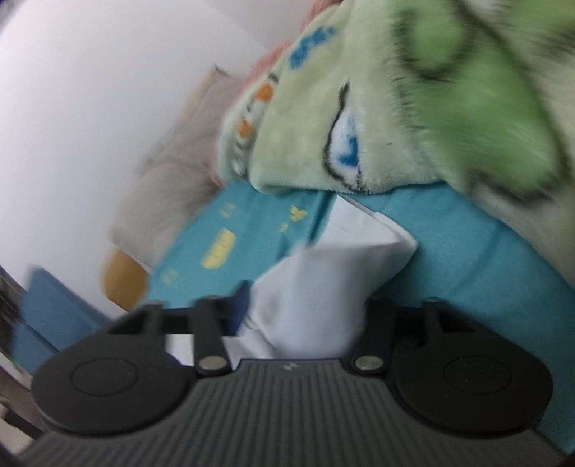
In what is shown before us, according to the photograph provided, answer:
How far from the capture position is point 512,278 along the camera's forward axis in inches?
3.04

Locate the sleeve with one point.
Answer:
(323,280)

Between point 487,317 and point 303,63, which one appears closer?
point 487,317

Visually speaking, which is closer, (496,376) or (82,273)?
(496,376)

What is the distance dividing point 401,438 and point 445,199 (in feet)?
0.410

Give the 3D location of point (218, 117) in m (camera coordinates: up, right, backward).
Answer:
(0.319, -0.223, -0.746)

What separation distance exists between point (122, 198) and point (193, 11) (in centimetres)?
79.7

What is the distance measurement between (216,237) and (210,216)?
181 mm

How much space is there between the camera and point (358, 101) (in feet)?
0.440

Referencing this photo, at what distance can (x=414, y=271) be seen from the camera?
123 millimetres

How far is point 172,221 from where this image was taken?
2.309ft

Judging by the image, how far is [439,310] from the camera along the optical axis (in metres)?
0.076

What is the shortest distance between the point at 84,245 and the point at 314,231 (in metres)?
1.092

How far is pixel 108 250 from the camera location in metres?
0.899

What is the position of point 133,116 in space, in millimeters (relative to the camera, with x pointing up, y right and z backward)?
(397, -594, -815)

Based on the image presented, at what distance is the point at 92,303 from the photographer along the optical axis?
3.063 ft

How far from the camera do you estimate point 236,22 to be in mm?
778

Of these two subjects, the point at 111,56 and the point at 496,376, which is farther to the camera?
the point at 111,56
